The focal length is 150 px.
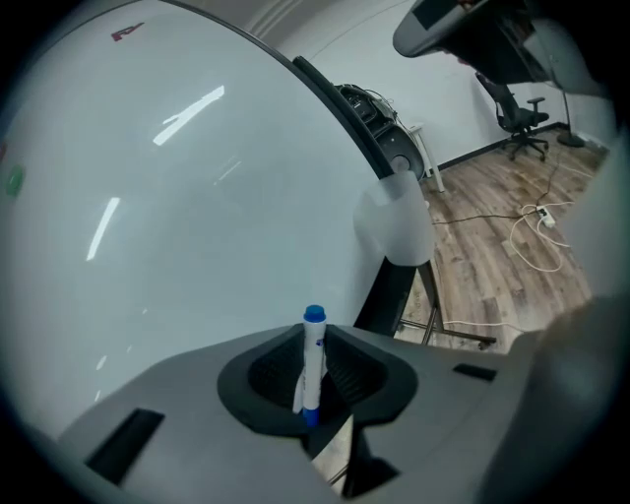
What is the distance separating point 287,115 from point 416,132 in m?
1.768

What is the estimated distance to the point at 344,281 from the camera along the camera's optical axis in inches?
6.48

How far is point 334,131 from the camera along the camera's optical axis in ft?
0.555

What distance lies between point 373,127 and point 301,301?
120.4cm

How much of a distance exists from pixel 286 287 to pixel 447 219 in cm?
170.3

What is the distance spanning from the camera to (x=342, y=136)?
0.582 feet

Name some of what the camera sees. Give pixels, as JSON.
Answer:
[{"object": "whiteboard marker", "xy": [311, 366]}]

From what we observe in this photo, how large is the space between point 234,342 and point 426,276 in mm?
501

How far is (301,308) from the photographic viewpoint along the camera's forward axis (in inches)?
5.23

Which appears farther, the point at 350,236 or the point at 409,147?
the point at 409,147

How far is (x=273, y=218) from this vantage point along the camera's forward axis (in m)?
0.120

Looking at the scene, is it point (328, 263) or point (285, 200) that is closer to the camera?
point (285, 200)

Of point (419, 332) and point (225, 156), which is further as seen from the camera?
point (419, 332)

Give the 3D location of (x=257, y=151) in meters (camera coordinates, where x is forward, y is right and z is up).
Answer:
(0.112, -0.050, 0.089)

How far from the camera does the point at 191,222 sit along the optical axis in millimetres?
82

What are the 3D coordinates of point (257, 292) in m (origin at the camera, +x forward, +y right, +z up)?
(0.110, -0.045, -0.032)

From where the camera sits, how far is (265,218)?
0.383 ft

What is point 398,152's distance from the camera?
83.0 centimetres
